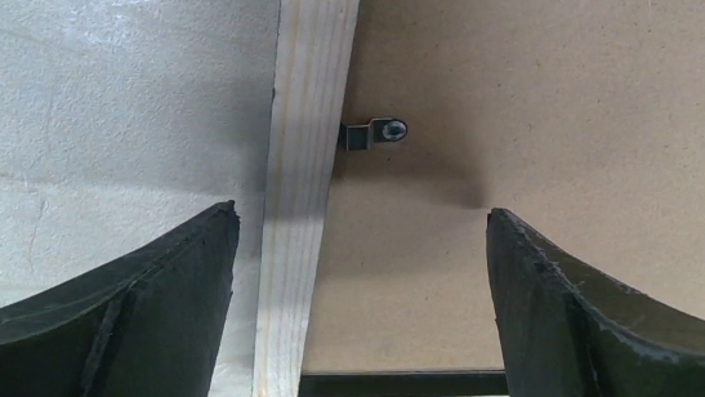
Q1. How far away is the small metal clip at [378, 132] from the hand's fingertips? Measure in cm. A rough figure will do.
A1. 2cm

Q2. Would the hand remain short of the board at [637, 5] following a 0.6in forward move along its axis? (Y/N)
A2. Y

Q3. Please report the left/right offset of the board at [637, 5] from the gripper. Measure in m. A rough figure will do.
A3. right 0.07m

